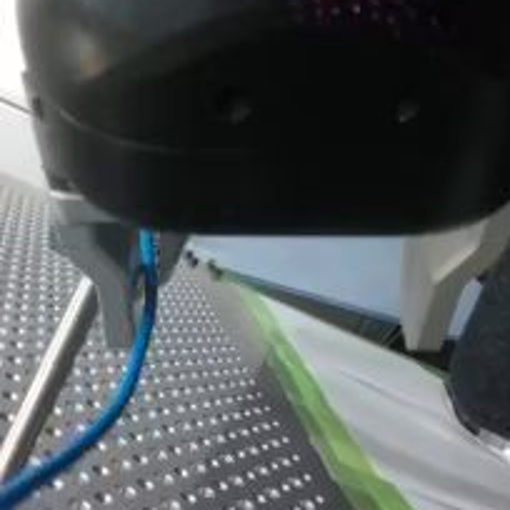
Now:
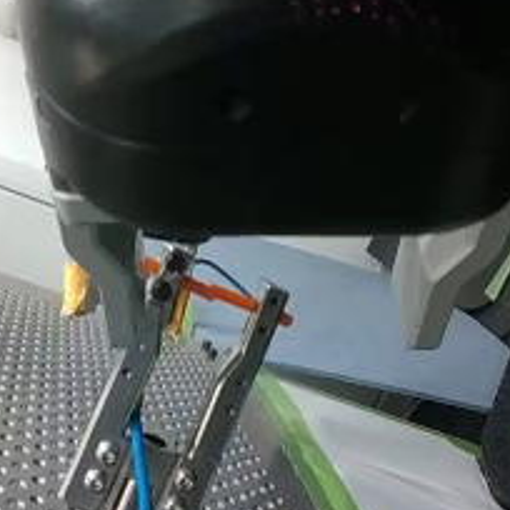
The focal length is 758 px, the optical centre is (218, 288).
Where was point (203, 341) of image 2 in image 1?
[186, 250]
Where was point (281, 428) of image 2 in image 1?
[256, 328]
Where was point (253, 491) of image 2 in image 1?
[225, 369]
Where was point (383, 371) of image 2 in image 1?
[361, 295]
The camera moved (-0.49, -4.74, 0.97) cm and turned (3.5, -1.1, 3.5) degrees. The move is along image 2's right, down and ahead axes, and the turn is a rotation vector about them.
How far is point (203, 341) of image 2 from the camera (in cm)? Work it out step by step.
Same point in image 1: (186, 250)
Lens distortion: small
Corrected for the turn = (186, 250) rotated by (-3.5, 1.1, -3.5) degrees = (200, 298)
Shift in y = 298 - 341 = -43 px
Pixels from centre = 298 - 288 = 10 px
Depth = (focal length * move down - pixels from centre * move ahead) / shift = (758 * (-4.74) - 10 * 0.97) / (-43) = (-3592.92 - 9.7) / (-43) = -3602.62 / (-43) = 83.8 cm
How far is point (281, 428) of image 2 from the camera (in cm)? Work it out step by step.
Same point in image 1: (256, 328)
Lens distortion: small
Corrected for the turn = (256, 328) rotated by (-3.5, 1.1, -3.5) degrees = (275, 372)
Shift in y = 372 - 428 = -56 px
Pixels from centre = 372 - 288 = 84 px
Depth = (focal length * move down - pixels from centre * move ahead) / shift = (758 * (-4.74) - 84 * 0.97) / (-56) = (-3592.92 - 81.48) / (-56) = -3674.4 / (-56) = 65.6 cm
